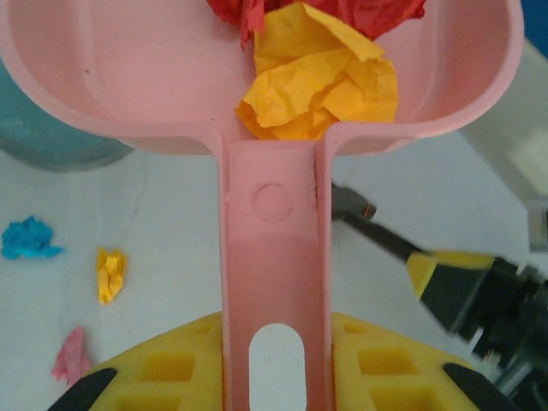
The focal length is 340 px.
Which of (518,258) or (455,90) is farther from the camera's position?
(518,258)

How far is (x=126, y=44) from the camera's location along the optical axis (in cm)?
11.6

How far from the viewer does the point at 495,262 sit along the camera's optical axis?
283mm

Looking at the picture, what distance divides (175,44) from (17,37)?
0.050 metres

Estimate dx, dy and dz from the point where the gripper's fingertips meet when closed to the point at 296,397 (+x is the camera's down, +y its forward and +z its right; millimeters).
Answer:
(173, 268, 22)

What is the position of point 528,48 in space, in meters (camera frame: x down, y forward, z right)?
(-0.232, 0.494, 0.377)

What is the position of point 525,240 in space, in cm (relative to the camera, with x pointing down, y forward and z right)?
(5.3, 50.3, 37.9)

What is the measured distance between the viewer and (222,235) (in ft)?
0.243

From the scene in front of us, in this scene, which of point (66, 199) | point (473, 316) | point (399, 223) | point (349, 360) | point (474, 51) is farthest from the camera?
point (399, 223)

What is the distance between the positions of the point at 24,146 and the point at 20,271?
5.22 inches

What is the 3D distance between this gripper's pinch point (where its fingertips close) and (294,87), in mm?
72

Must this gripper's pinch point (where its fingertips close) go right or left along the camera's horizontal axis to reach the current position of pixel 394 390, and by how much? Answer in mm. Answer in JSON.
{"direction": "right", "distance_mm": 20}

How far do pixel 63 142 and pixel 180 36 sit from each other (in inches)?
11.77

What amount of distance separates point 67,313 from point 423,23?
1.308 ft

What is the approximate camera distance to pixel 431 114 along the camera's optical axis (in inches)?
4.29

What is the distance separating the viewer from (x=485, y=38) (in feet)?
0.319

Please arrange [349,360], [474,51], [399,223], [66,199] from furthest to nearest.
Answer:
[399,223] > [66,199] > [474,51] > [349,360]

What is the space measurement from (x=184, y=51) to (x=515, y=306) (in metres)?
0.264

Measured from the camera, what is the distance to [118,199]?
40.8 cm

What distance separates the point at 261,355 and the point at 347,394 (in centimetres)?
33.8

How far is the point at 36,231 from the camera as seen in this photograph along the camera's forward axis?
36.2cm

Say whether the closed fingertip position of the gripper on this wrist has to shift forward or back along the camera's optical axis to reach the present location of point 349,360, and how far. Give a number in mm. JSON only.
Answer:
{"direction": "back", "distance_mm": 25}

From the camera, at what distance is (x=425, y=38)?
0.119 metres

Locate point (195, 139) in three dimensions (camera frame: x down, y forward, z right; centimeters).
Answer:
(-1.4, 7.1, -1.7)

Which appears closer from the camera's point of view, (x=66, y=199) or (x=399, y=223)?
(x=66, y=199)

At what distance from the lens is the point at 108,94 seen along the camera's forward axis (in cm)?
11.3

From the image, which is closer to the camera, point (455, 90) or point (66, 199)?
point (455, 90)
